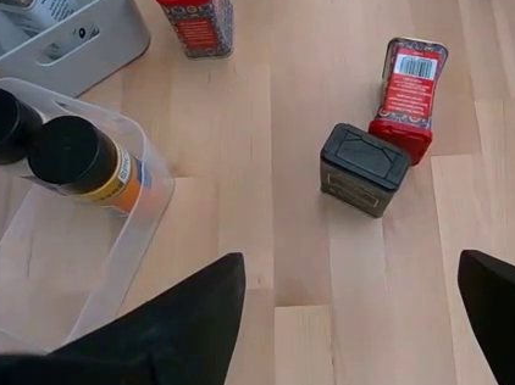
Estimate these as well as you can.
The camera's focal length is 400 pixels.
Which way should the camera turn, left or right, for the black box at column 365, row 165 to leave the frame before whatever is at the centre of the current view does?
Left.
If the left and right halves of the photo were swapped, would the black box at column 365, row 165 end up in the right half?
No.
